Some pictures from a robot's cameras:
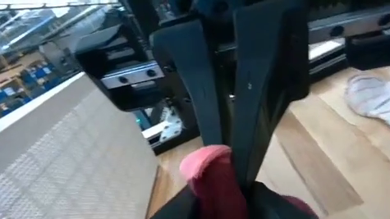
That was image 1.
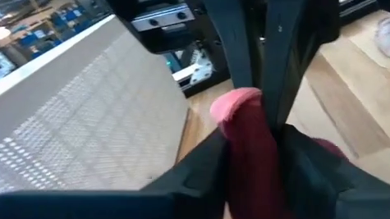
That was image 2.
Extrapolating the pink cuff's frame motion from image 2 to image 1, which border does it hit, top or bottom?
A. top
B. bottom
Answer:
B. bottom
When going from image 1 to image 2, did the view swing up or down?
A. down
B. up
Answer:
A. down
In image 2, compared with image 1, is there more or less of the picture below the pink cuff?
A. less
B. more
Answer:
B. more
